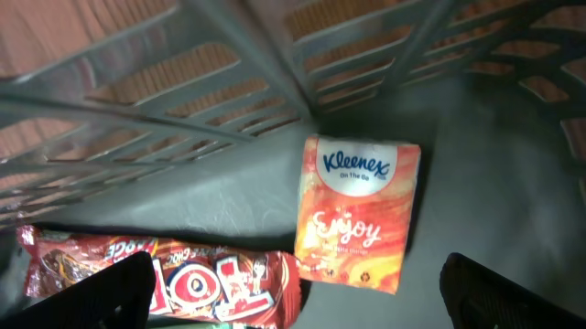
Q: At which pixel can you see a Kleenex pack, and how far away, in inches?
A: (360, 212), 5.5 inches
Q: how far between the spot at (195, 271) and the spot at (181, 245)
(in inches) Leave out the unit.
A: 0.7
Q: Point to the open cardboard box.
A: not in the image
